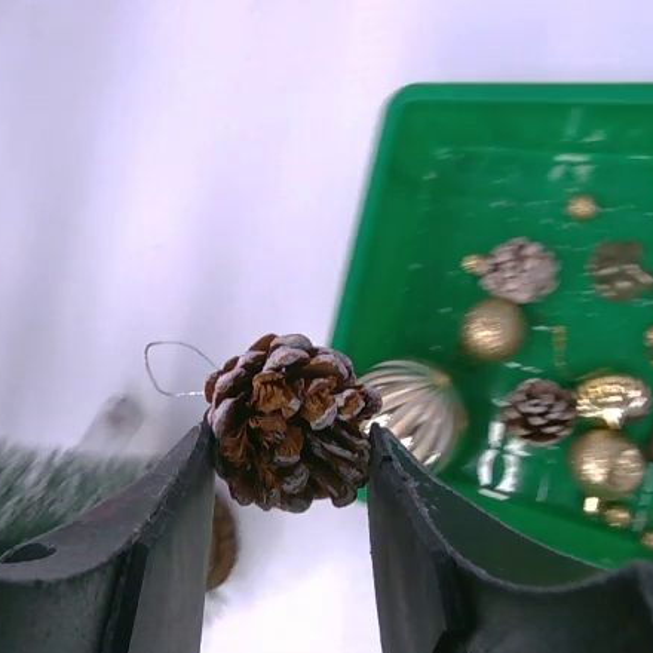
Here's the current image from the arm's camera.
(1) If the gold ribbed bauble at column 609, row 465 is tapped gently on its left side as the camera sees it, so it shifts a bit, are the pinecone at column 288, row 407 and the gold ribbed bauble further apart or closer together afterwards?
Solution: further apart
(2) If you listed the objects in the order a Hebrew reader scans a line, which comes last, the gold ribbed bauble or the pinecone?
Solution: the pinecone
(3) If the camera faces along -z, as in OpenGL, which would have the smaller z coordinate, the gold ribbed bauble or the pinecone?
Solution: the gold ribbed bauble
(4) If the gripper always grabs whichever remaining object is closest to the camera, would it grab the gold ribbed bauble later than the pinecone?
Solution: yes
